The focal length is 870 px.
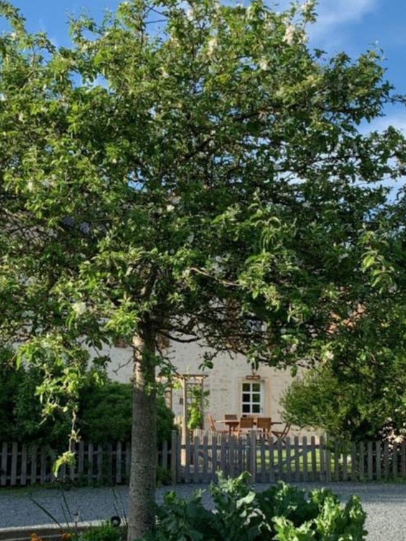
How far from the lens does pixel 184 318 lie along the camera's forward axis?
20.5 feet

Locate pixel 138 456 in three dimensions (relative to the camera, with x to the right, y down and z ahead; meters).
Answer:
(-0.46, 1.32, 6.11)

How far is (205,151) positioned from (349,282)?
4.19ft

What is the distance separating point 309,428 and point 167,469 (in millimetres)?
3749

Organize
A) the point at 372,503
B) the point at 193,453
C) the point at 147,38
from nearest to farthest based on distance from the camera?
1. the point at 147,38
2. the point at 372,503
3. the point at 193,453

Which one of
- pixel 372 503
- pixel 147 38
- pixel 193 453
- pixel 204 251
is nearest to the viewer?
pixel 204 251

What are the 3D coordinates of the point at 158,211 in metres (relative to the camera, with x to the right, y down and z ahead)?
(-0.26, -0.35, 5.13)

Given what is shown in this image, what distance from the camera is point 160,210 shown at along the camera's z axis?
16.9 feet

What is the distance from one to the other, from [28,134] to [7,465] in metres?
11.4

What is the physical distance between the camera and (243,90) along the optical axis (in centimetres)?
544

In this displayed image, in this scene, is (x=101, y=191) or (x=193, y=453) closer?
(x=101, y=191)

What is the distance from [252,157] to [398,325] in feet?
4.60

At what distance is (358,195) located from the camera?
18.9 ft

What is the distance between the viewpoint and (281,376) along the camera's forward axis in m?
27.9

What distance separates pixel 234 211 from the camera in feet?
15.2

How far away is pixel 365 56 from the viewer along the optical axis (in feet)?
18.9

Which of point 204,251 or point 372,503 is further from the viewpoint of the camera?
point 372,503

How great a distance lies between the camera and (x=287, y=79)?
214 inches

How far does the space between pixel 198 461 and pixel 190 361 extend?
32.0ft

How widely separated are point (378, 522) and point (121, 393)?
6235mm

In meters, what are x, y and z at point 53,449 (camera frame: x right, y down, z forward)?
(-2.70, 3.23, 15.37)

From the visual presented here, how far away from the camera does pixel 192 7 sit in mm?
5757
